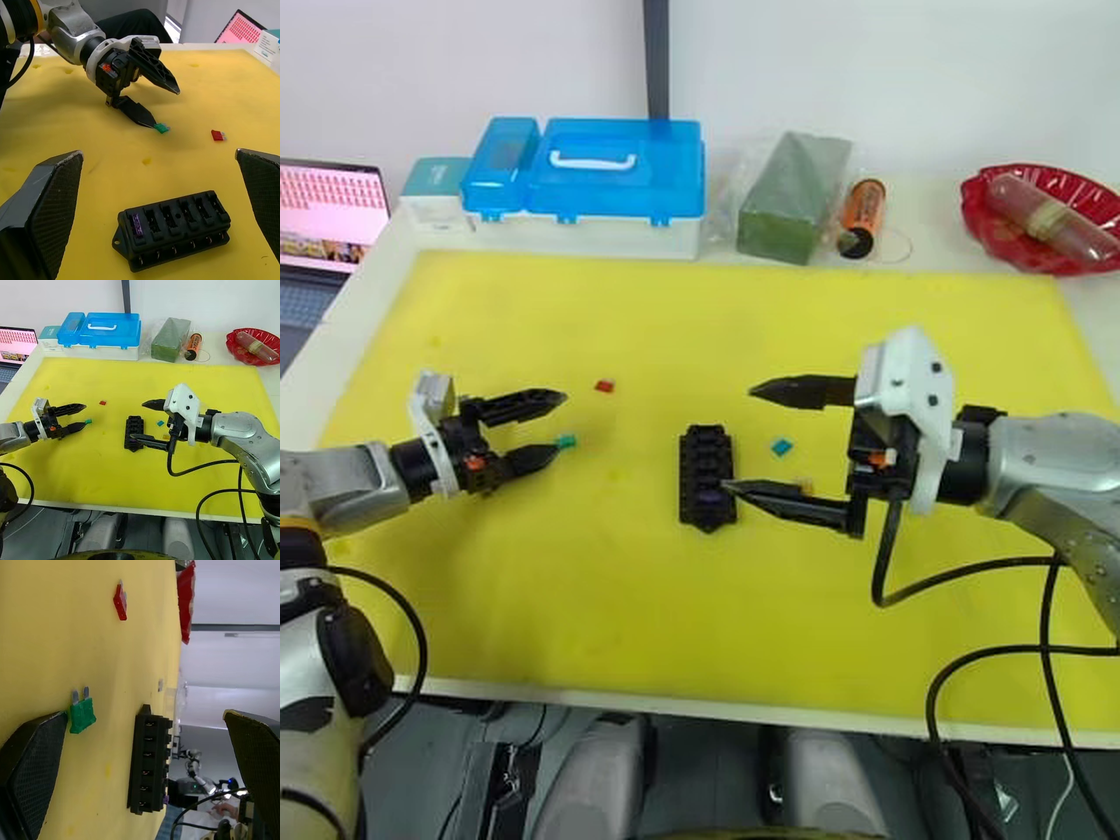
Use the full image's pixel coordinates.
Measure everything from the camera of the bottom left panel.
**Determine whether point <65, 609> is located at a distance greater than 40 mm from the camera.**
yes

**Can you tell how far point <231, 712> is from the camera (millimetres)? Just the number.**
98

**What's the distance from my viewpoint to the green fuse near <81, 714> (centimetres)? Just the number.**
11.1

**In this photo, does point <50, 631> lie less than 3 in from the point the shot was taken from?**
no

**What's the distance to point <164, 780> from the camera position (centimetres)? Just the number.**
25.6

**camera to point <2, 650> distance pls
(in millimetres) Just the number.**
69

